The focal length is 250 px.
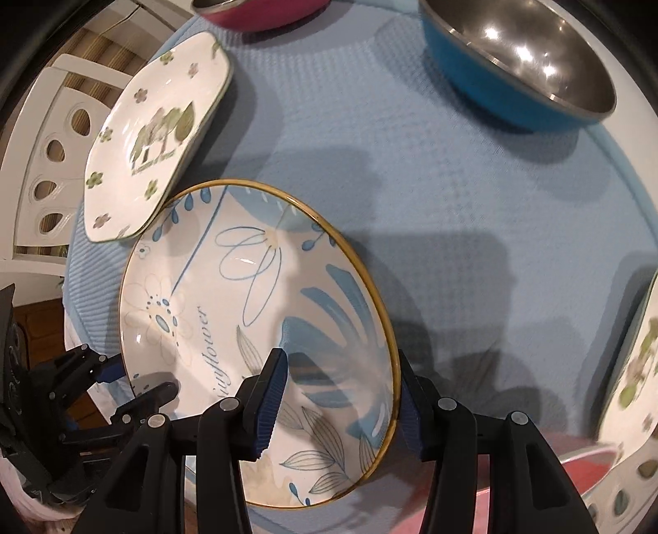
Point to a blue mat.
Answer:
(411, 143)

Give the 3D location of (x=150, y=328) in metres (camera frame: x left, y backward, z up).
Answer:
(0.133, -0.153, -0.029)

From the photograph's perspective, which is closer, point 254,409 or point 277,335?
point 254,409

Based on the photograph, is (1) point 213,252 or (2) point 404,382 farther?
(1) point 213,252

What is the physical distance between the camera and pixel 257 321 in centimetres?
11.8

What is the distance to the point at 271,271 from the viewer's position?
11.0 cm

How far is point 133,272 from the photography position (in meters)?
0.144

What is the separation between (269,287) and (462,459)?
0.099 m

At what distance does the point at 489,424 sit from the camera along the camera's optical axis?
0.065m

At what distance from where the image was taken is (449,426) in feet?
0.199

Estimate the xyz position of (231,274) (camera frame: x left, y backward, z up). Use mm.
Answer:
(48, -118, 7)

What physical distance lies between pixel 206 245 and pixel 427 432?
123 millimetres

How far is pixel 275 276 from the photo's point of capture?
0.110 meters

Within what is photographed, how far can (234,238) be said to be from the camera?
0.363 feet

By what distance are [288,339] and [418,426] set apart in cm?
6.8

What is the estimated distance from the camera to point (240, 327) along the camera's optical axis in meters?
0.122

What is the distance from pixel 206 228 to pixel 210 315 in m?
0.047

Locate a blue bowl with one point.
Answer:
(522, 61)

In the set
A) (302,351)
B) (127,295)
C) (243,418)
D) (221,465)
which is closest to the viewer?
(221,465)
